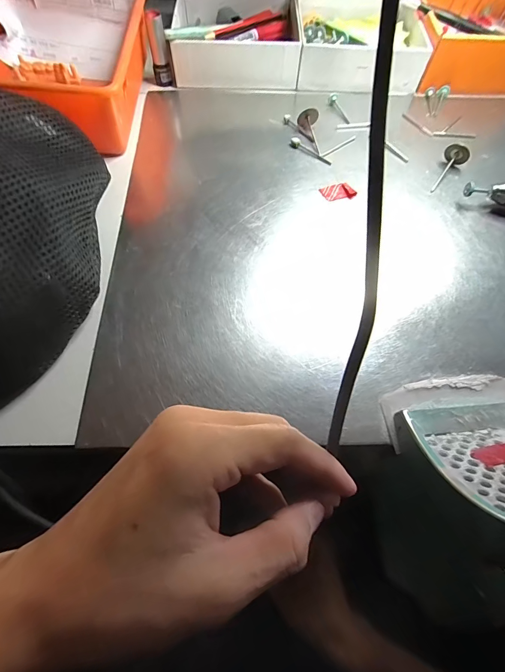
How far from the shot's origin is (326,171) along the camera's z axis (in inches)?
12.20

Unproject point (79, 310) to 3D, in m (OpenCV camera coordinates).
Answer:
(-0.115, -0.017, 0.225)

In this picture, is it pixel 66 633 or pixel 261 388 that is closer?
pixel 66 633

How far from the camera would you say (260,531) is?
4.89 inches

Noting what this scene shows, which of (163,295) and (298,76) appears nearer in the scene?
(163,295)

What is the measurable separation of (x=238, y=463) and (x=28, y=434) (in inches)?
6.27

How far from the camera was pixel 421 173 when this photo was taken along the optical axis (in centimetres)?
31.0

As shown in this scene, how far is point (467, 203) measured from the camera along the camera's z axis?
0.29 metres

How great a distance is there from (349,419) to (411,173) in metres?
0.24

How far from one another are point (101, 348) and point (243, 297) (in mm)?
105

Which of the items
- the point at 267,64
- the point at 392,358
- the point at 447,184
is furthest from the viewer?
the point at 267,64

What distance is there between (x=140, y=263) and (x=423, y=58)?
1.175ft

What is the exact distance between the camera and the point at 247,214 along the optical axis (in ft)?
0.94

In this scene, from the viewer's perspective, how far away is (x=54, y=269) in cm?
20.3

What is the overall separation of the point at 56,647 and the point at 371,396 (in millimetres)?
188

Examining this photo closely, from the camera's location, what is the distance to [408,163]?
0.32 m

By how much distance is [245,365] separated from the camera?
228mm

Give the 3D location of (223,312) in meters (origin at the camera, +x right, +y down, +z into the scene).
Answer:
(-0.021, -0.017, 0.245)

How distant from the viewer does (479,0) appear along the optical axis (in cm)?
39.0

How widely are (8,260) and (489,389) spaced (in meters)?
0.30

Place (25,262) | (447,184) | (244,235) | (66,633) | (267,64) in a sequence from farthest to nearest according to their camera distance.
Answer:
(267,64) > (447,184) > (244,235) > (25,262) > (66,633)

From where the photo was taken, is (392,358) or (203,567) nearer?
(203,567)

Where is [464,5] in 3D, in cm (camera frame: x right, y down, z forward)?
(24.5, -38.3, 39.1)
